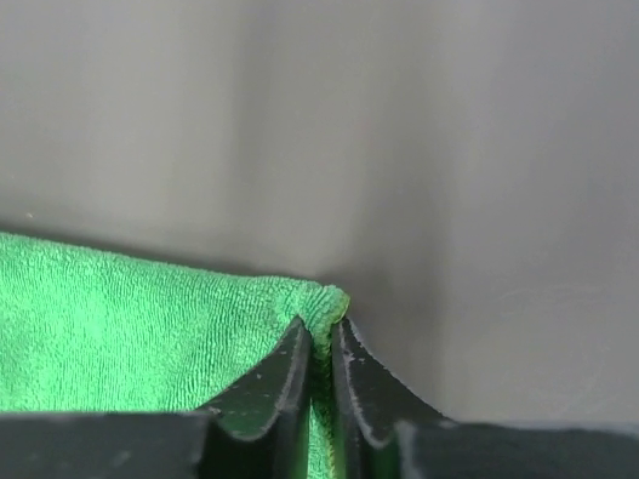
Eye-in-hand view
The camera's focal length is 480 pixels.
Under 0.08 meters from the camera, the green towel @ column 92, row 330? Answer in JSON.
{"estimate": false}
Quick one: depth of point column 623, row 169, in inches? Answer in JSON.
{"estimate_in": 5.0}
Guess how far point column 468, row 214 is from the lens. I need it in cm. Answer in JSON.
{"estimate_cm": 13.7}
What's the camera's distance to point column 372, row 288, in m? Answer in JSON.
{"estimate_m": 0.146}
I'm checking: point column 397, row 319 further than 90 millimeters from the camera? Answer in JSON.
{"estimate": true}
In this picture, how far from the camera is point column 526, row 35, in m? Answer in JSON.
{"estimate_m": 0.130}
